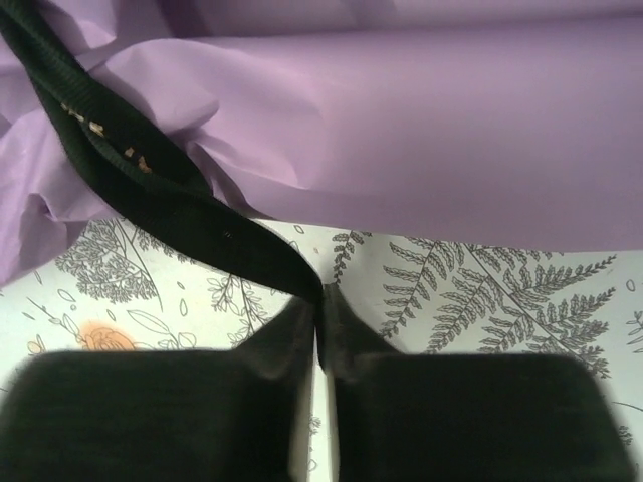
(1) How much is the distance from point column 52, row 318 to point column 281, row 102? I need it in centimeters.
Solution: roughly 16.4 centimeters
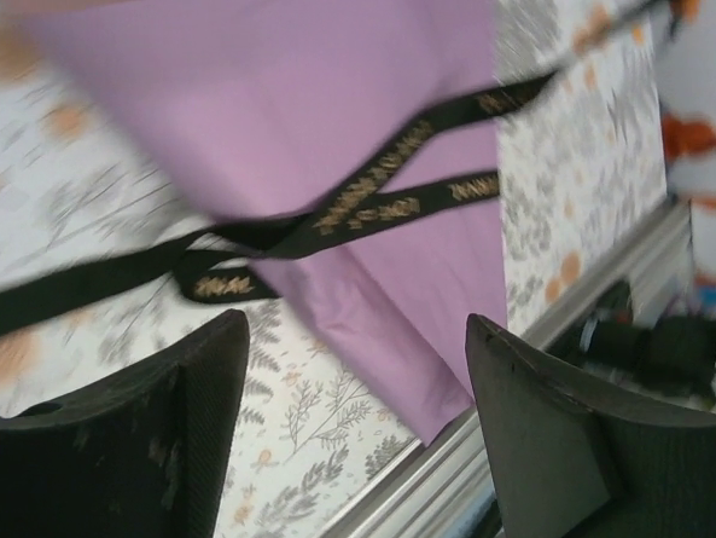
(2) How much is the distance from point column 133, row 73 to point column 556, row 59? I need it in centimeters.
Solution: roughly 42.3 centimeters
